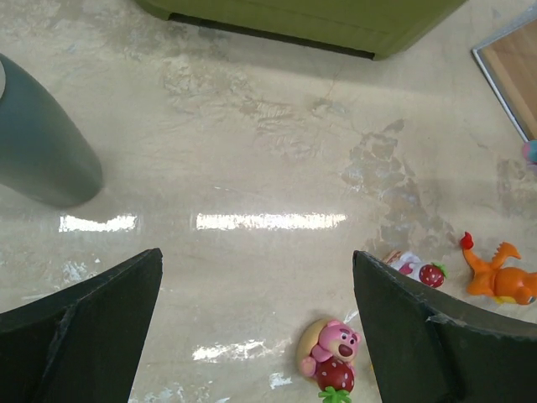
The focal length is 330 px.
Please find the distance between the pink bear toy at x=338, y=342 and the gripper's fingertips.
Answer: 7.0 inches.
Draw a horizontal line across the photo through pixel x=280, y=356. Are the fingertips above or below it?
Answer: Above.
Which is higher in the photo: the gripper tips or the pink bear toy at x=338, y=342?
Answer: The gripper tips.
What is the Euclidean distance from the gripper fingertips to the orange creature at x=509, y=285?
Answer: 12.7 inches.
